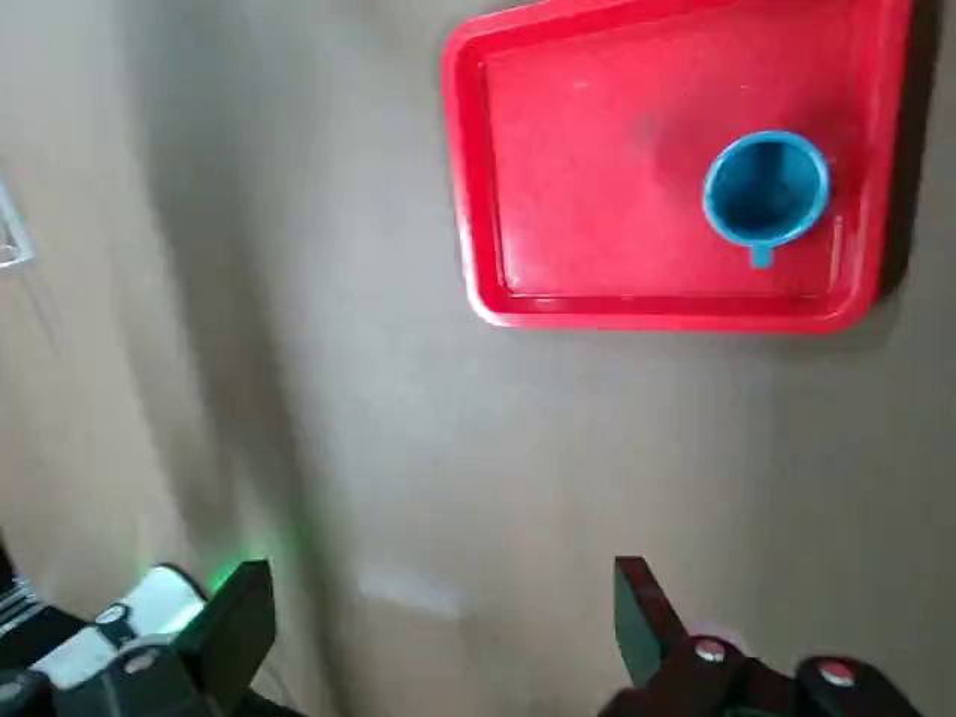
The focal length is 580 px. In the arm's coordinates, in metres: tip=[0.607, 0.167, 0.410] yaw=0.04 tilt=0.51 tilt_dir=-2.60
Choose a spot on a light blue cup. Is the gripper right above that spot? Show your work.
Light blue cup: at (768, 182)
Going straight down, the gripper lands at: (677, 276)
Offset right in the picture ≈ 0.060 m
Offset up in the picture ≈ 0.079 m
Picture right, in the arm's axes = (cos(yaw), sin(yaw)) = (cos(0.04), sin(0.04)) = (0.999, 0.040)
Picture up, in the arm's axes = (-sin(yaw), cos(yaw)) = (-0.040, 0.999)
Move = offset right * picture right + offset up * picture up = 0.060 * (0.999, 0.040) + 0.079 * (-0.040, 0.999) = (0.057, 0.081) m
Goal = tip + move = (0.607, 0.167) + (0.057, 0.081) = (0.664, 0.248) m
Length of the move = sqrt(0.057^2 + 0.081^2) = 0.099 m
Lined up (within 0.02 m)? 0.099 >= 0.02, so no
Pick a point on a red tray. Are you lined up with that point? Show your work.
Red tray: at (592, 111)
Going straight down, the gripper lands at: (677, 276)
Offset right in the picture ≈ -0.081 m
Offset up in the picture ≈ 0.133 m
Picture right, in the arm's axes = (cos(yaw), sin(yaw)) = (cos(0.04), sin(0.04)) = (0.999, 0.040)
Picture up, in the arm's axes = (-sin(yaw), cos(yaw)) = (-0.040, 0.999)
Move = offset right * picture right + offset up * picture up = -0.081 * (0.999, 0.040) + 0.133 * (-0.040, 0.999) = (-0.086, 0.130) m
Goal = tip + move = (0.607, 0.167) + (-0.086, 0.130) = (0.521, 0.297) m
Length of the move = sqrt((-0.086)^2 + 0.130^2) = 0.156 m
Lined up (within 0.02 m)? 0.156 >= 0.02, so no
